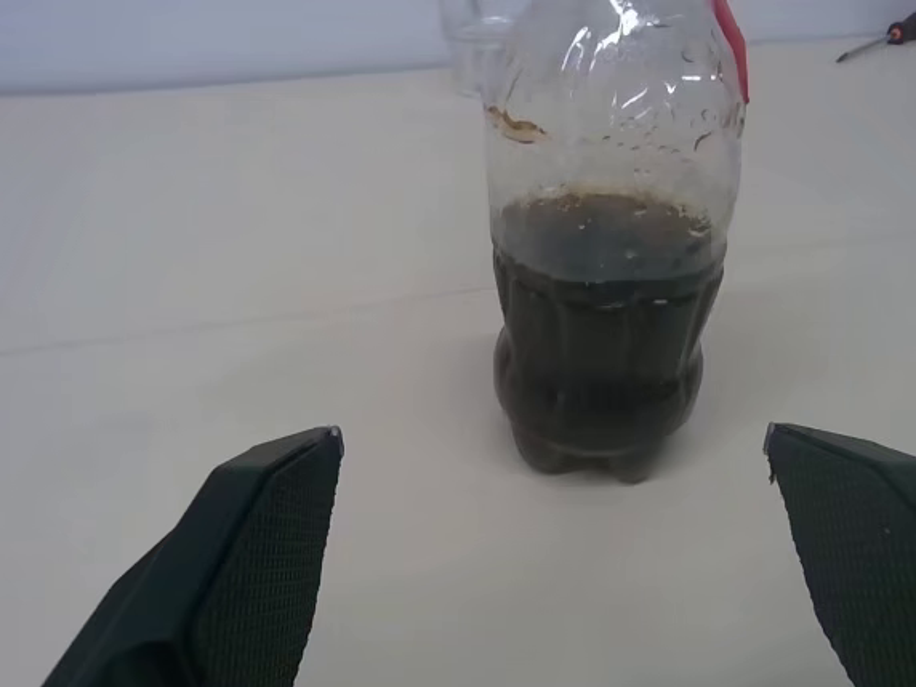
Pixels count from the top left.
Q: If you read the image row by row starting at the bottom edge, which of the dark brown cola-like drink or the bottle at <614, 103> comes up first?
[A] the dark brown cola-like drink
[B] the bottle
A: A
Q: Suppose the picture is drawn on a screen starting at its top row. Which shows up first, the bottle at <614, 103> or the dark brown cola-like drink?
[A] the bottle
[B] the dark brown cola-like drink
A: A
Q: Sweeping sideways from the photo's centre, which direction gets you to the edge without ever passing the dark brown cola-like drink, right or left?
[A] left
[B] right
A: A
Q: Would tapping the bottle at <614, 103> from the left move it closer to the middle of the image?
[A] no
[B] yes
A: A
